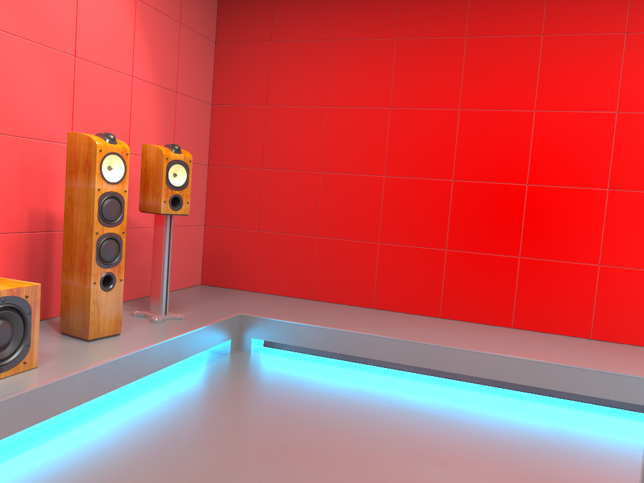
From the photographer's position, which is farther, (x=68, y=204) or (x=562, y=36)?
(x=562, y=36)

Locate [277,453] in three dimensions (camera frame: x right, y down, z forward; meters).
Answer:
(-0.18, 0.87, 2.29)

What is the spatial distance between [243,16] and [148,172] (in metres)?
1.85

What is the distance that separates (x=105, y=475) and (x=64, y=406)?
0.42 meters

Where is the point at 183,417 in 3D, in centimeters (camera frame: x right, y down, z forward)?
(-64, 81, 258)

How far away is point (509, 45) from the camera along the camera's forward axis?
3.80 metres

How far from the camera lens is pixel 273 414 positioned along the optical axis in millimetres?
2692

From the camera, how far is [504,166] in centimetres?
385

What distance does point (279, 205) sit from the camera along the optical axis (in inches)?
174

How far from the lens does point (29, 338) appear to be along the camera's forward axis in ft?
7.57

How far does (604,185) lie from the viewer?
12.0 feet

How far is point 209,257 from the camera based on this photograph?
467 cm

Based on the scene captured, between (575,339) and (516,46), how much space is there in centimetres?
201

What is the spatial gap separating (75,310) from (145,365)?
0.46m

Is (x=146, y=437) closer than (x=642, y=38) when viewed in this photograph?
Yes

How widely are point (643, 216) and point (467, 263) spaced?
1.15 metres

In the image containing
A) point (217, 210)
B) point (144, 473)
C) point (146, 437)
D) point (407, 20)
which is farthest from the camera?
point (217, 210)

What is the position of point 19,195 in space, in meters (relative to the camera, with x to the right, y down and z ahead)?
(-1.58, -0.24, 2.92)

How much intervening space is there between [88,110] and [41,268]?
97 cm

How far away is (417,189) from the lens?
13.3ft

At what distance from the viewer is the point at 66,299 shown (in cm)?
286

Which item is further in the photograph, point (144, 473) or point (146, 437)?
point (146, 437)

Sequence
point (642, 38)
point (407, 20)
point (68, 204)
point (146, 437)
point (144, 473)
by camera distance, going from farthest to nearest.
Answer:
1. point (407, 20)
2. point (642, 38)
3. point (68, 204)
4. point (146, 437)
5. point (144, 473)
